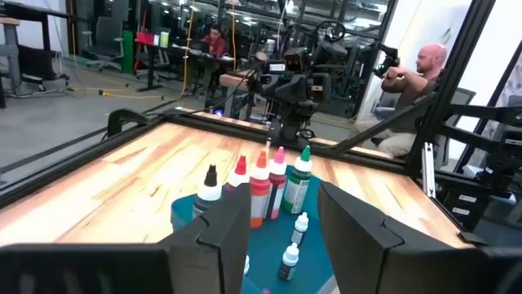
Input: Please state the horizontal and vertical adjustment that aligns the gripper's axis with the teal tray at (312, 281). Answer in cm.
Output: right by 5.2 cm / down by 21.3 cm
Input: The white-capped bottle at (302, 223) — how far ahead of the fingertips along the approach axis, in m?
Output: roughly 0.220 m
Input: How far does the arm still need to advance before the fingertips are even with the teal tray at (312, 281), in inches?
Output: roughly 6.2 in
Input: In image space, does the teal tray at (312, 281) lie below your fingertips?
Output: yes
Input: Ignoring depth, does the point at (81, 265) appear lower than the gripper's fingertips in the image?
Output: yes
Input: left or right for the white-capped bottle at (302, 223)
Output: right
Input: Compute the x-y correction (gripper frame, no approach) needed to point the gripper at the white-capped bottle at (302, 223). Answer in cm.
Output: right by 4.5 cm / down by 17.1 cm
